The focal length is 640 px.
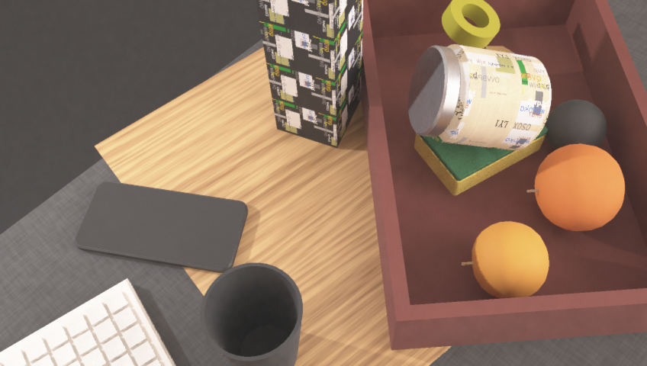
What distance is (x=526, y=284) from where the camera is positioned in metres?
0.525

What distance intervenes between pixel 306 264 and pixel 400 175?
0.134 meters

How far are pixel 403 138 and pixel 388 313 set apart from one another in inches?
7.87

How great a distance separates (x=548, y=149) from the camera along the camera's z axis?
65.3 cm

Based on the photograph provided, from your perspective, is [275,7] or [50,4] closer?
[275,7]

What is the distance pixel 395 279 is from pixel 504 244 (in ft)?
0.322

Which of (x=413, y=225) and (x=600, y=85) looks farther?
(x=600, y=85)

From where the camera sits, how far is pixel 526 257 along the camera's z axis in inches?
20.49

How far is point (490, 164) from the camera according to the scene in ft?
2.015

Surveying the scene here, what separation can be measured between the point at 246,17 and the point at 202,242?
4.017 ft

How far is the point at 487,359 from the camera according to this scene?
0.547 m

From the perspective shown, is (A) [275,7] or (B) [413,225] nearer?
(A) [275,7]

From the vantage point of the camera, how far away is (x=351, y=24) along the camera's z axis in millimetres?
566

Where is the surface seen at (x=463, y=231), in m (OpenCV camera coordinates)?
(0.134, 0.046, 0.608)

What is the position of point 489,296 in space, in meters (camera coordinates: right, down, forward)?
(0.149, 0.103, 0.572)

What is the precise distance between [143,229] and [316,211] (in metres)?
0.168

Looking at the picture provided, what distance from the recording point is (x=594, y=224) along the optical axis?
0.560 metres

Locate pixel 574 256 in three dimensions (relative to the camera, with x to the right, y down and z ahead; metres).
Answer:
(0.233, 0.068, 0.590)

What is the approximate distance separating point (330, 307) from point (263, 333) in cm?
6.4

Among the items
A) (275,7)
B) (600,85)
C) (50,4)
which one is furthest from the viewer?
(50,4)

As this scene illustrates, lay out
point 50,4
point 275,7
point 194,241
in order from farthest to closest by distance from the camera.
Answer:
point 50,4 → point 194,241 → point 275,7

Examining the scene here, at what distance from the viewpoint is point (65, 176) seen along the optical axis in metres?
1.468

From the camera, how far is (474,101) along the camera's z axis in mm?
531
